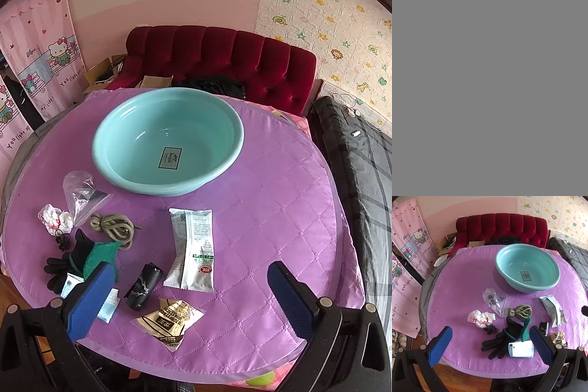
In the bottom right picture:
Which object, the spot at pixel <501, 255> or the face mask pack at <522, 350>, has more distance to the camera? The spot at pixel <501, 255> is deeper.
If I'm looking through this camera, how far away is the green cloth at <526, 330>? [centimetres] Roughly 23.9 centimetres from the viewpoint.
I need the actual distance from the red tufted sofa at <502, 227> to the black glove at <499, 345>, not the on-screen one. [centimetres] ~123.3 centimetres
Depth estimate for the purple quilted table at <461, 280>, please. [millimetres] I'd say 419 millimetres.
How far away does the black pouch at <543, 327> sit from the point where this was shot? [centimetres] The black pouch at <543, 327> sits about 26.2 centimetres away.
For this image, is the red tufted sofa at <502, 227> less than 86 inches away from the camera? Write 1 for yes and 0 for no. 1
